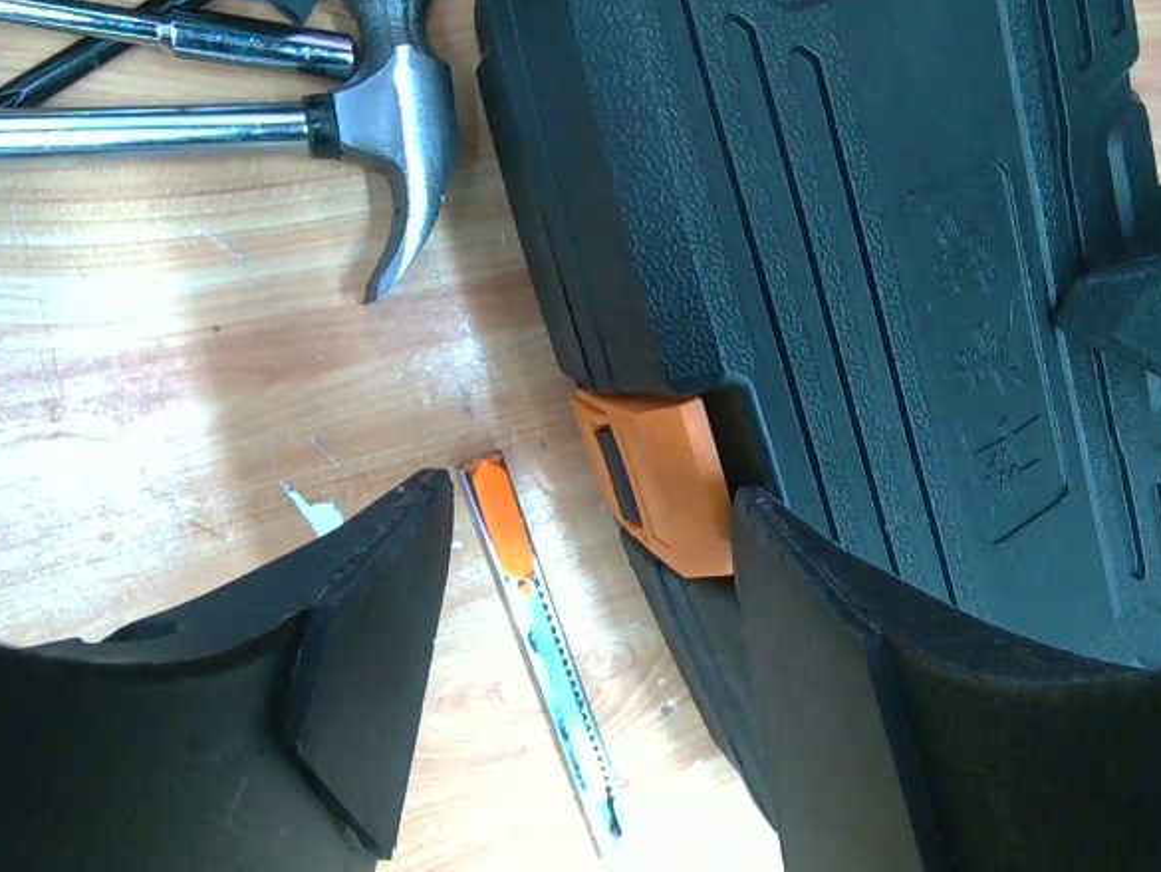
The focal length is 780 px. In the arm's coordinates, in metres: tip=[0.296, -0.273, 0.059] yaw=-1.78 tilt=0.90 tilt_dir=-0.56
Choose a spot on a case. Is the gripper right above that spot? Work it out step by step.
Case: at (840, 197)
Going straight down, the gripper lands at: (515, 467)
Gap right in the picture ≈ 0.039 m
Gap up in the picture ≈ 0.056 m
Picture right, in the arm's axes = (cos(yaw), sin(yaw)) = (cos(-1.78), sin(-1.78)) = (-0.208, -0.978)
Picture up, in the arm's axes = (-sin(yaw), cos(yaw)) = (0.978, -0.208)
Move = gap right × picture right + gap up × picture up = 0.039 × (-0.208, -0.978) + 0.056 × (0.978, -0.208) = (0.047, -0.050) m
Target = tip + move = (0.296, -0.273) + (0.047, -0.050) = (0.343, -0.323) m
Distance to move = √(0.047² + (-0.050)²) = 0.069 m
Lined up (within 0.02 m)? 0.069 ≥ 0.02, so no
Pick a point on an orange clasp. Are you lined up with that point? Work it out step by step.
Orange clasp: at (651, 479)
Going straight down, the gripper lands at: (515, 467)
Gap right in the picture ≈ 0.008 m
Gap up in the picture ≈ 0.004 m
Picture right, in the arm's axes = (cos(yaw), sin(yaw)) = (cos(-1.78), sin(-1.78)) = (-0.208, -0.978)
Picture up, in the arm's axes = (-sin(yaw), cos(yaw)) = (0.978, -0.208)
Move = gap right × picture right + gap up × picture up = 0.008 × (-0.208, -0.978) + 0.004 × (0.978, -0.208) = (0.002, -0.009) m
Target = tip + move = (0.296, -0.273) + (0.002, -0.009) = (0.298, -0.282) m
Distance to move = √(0.002² + (-0.009)²) = 0.009 m
Lined up (within 0.02 m)? 0.009 < 0.02, so yes
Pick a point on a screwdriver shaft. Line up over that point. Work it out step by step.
Screwdriver shaft: at (145, 28)
Going straight down, the gripper lands at: (515, 467)
Gap right in the picture ≈ -0.079 m
Gap up in the picture ≈ 0.087 m
Picture right, in the arm's axes = (cos(yaw), sin(yaw)) = (cos(-1.78), sin(-1.78)) = (-0.208, -0.978)
Picture up, in the arm's axes = (-sin(yaw), cos(yaw)) = (0.978, -0.208)
Move = gap right × picture right + gap up × picture up = -0.079 × (-0.208, -0.978) + 0.087 × (0.978, -0.208) = (0.102, 0.059) m
Target = tip + move = (0.296, -0.273) + (0.102, 0.059) = (0.398, -0.214) m
Distance to move = √(0.102² + 0.059²) = 0.118 m
Already lined up (within 0.02 m)? 0.118 ≥ 0.02, so no
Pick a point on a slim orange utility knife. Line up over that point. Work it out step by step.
Slim orange utility knife: at (538, 654)
Going straight down, the gripper lands at: (515, 467)
Gap right in the picture ≈ 0.007 m
Gap up in the picture ≈ -0.049 m
Picture right, in the arm's axes = (cos(yaw), sin(yaw)) = (cos(-1.78), sin(-1.78)) = (-0.208, -0.978)
Picture up, in the arm's axes = (-sin(yaw), cos(yaw)) = (0.978, -0.208)
Move = gap right × picture right + gap up × picture up = 0.007 × (-0.208, -0.978) + (-0.049) × (0.978, -0.208) = (-0.049, 0.003) m
Target = tip + move = (0.296, -0.273) + (-0.049, 0.003) = (0.247, -0.270) m
Distance to move = √((-0.049)² + 0.003²) = 0.049 m
Already lined up (within 0.02 m)? 0.049 ≥ 0.02, so no
